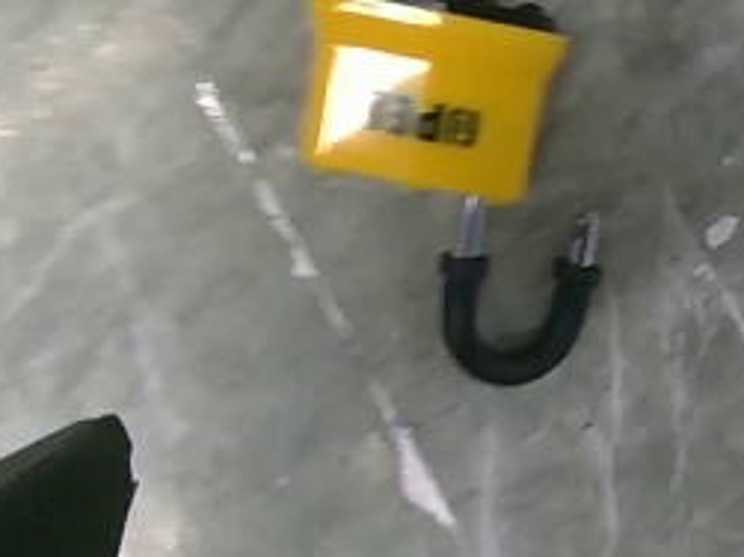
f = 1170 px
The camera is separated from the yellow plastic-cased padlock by 21.8 cm.
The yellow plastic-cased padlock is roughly 4.4 cm across.
